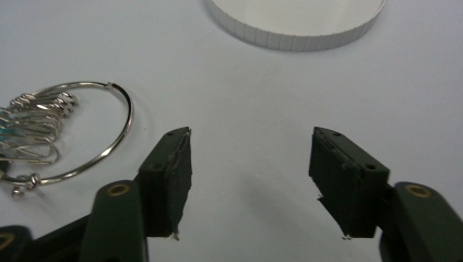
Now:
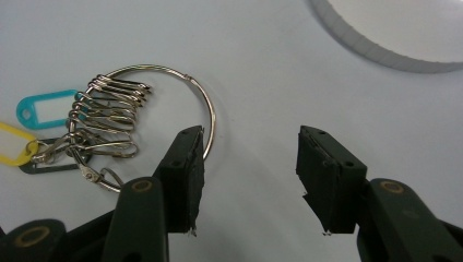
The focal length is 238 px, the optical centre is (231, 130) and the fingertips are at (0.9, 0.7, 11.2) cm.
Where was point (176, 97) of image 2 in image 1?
[100, 105]
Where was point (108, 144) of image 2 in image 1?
[29, 153]
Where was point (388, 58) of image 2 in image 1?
[296, 43]
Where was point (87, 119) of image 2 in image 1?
[7, 131]
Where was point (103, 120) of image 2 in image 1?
[24, 131]
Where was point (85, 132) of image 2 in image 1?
[2, 144]
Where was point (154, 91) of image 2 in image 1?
[78, 101]
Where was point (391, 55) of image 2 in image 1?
[297, 39]
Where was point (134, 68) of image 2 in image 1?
[59, 86]
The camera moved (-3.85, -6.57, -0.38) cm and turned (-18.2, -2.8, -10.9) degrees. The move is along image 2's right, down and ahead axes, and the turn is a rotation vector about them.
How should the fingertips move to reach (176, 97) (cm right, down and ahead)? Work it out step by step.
Same point in image 1: (100, 105)
Lens distortion: small
Corrected for the turn = (100, 105) rotated by (18.2, 2.8, 10.9) degrees = (117, -1)
Shift in y = -1 - 97 = -98 px
Pixels from centre = -1 - 130 = -131 px
Depth = (focal length * move down - pixels from centre * move ahead) / shift = (238 * (-6.57) - (-131) * (-0.38)) / (-98) = (-1563.66 - 49.78) / (-98) = -1613.44 / (-98) = 16.5 cm
Right of the camera = (x - centre x) * depth / focal length = (176 - 231) * 16.5 / 238 = -3.8 cm
Down from the camera = (y - centre y) * depth / focal length = (97 - 130) * 16.5 / 238 = -2.3 cm
From the fingertips = (right, down, depth) - fingertips = (-3.8, -2.3, 16.5) - (0.9, 0.7, 11.2) = (-4.7, -3.0, 5.3) cm
Between the fingers? no
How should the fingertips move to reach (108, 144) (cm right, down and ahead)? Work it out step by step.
Same point in image 1: (29, 153)
Lens distortion: small
Corrected for the turn = (29, 153) rotated by (18.2, 2.8, 10.9) degrees = (46, 39)
Shift in y = 39 - 144 = -105 px
Pixels from centre = 39 - 130 = -91 px
Depth = (focal length * move down - pixels from centre * move ahead) / shift = (238 * (-6.57) - (-91) * (-0.38)) / (-105) = (-1563.66 - 34.58) / (-105) = -1598.24 / (-105) = 15.2 cm
Right of the camera = (x - centre x) * depth / focal length = (108 - 231) * 15.2 / 238 = -7.9 cm
Down from the camera = (y - centre y) * depth / focal length = (144 - 130) * 15.2 / 238 = 0.9 cm
From the fingertips = (right, down, depth) - fingertips = (-7.9, 0.9, 15.2) - (0.9, 0.7, 11.2) = (-8.8, 0.2, 4.0) cm
Between the fingers? no
